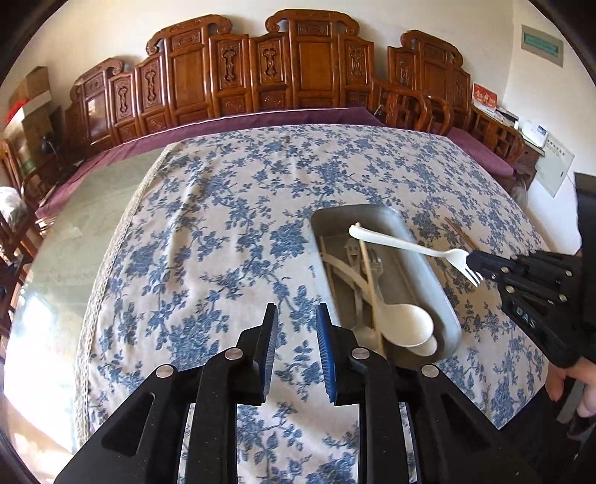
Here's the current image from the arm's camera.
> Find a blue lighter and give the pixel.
The camera can't see the blue lighter from here.
> What's the distance to the spot at pixel x=335, y=372 from the camera position?
It's 2.8 inches away.
> What's the range from the camera to the spot at pixel x=345, y=396?
2.4 inches.
> Any grey metal tray in view?
Yes
> Where in the image do you see a metal fork, and how far from the camera (in inches)?
x=377, y=266, 10.5 inches
